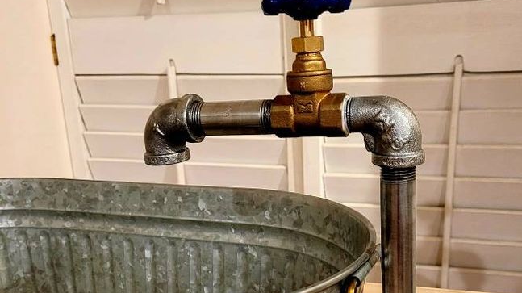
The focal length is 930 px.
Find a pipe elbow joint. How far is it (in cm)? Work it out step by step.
Location: (386, 131)
Endpoints: (348, 98), (421, 163)
Apparent size = sqrt((421 - 348)^2 + (163 - 98)^2) = 98 px
Physical size ≈ 6.3 cm
Depth = focal length * physical size / apparent size = 930 * 6.3 / 98 = 59.8 cm
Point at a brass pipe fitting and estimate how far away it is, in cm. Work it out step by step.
Location: (308, 93)
Endpoints: (308, 20), (309, 135)
Apparent size = sqrt((309 - 308)^2 + (135 - 20)^2) = 115 px
Physical size ≈ 7.7 cm
Depth = focal length * physical size / apparent size = 930 * 7.7 / 115 = 62.3 cm
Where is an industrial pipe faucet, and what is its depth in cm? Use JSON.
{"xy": [398, 162], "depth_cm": 59.8}
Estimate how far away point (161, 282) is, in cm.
87.8
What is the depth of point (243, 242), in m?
0.830
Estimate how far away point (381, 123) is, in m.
0.598
